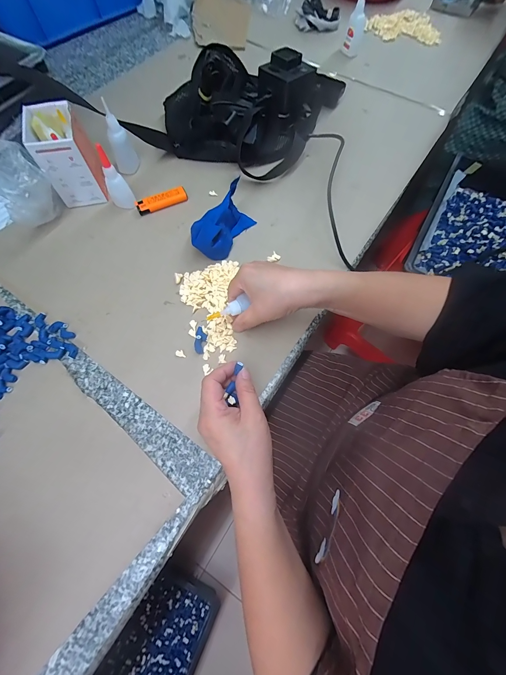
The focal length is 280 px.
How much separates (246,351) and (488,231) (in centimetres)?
70.5

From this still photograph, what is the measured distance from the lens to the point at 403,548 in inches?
7.02

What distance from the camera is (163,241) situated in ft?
1.402

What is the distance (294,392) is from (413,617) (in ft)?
0.931

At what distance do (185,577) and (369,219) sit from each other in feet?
3.746

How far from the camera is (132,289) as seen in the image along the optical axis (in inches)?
15.48

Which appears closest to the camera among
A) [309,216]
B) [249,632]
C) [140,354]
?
[249,632]

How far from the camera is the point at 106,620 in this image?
0.254m

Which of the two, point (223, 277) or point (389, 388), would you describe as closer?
point (223, 277)

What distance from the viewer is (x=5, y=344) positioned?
344 millimetres

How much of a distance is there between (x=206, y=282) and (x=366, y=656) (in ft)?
1.214

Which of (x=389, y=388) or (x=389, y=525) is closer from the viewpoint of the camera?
(x=389, y=525)

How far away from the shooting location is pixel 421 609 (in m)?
0.155

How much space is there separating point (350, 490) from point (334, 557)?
5.3 centimetres

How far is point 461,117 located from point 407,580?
1104mm

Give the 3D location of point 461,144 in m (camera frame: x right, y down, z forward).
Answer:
(0.596, -0.550, 0.787)

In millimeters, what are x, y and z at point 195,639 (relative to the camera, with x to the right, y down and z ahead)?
(-168, 879, 805)

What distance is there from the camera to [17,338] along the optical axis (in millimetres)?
351

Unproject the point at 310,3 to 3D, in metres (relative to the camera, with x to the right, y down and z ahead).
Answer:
(0.135, -0.788, 0.652)

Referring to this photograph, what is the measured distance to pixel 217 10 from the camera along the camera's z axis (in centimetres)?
68.7

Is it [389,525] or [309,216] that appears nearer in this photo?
[389,525]

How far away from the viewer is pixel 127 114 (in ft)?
1.789

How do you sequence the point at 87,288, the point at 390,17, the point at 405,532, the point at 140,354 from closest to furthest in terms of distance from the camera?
the point at 405,532, the point at 140,354, the point at 87,288, the point at 390,17
